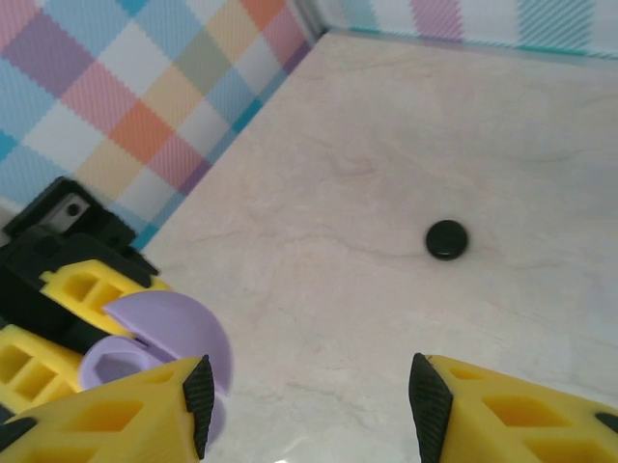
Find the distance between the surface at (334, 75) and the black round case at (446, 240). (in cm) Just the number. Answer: 41.7
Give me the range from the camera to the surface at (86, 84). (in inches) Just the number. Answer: 23.7
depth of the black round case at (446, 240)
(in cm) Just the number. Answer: 42.7
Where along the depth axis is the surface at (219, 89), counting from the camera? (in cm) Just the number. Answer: 75.2
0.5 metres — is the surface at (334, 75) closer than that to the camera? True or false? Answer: False
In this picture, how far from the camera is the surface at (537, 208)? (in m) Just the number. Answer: 0.414
